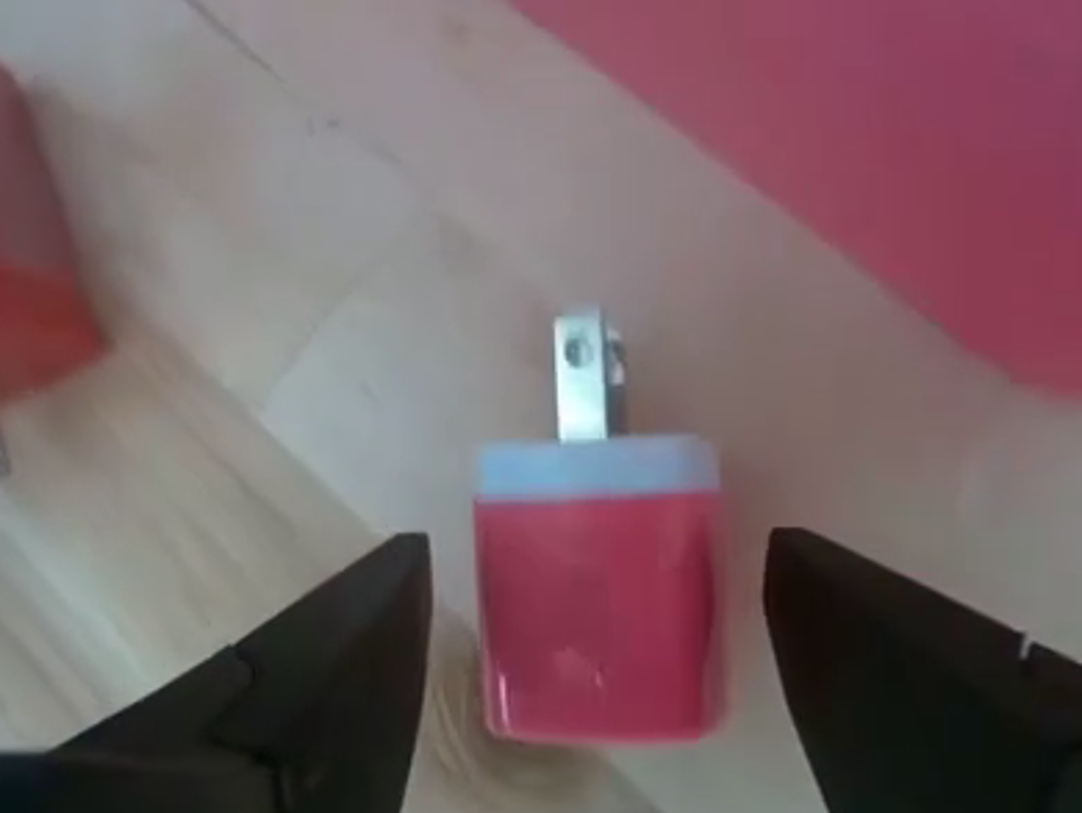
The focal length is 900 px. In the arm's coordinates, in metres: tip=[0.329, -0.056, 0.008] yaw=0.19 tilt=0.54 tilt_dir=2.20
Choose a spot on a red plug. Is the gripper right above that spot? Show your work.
Red plug: at (595, 595)
Spot straight below the gripper: (611, 571)
Offset right in the image ≈ 0.000 m
Offset up in the image ≈ -0.003 m
Image right, in the arm's axes = (cos(yaw), sin(yaw)) = (cos(0.19), sin(0.19)) = (0.982, 0.189)
Image up, in the arm's axes = (-sin(yaw), cos(yaw)) = (-0.189, 0.982)
Move = offset right · image right + offset up · image up = 0.000 · (0.982, 0.189) + (-0.003) · (-0.189, 0.982) = (0.001, -0.003) m
Target = tip + move = (0.329, -0.056) + (0.001, -0.003) = (0.330, -0.059) m
Distance to move = √(0.001² + (-0.003)²) = 0.003 m
Lined up (within 0.02 m)? 0.003 < 0.02, so yes
